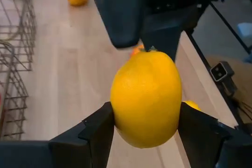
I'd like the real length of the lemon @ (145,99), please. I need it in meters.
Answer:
~0.062 meters
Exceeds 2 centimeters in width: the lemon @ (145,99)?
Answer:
Yes
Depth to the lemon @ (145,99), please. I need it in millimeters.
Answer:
~85 millimeters
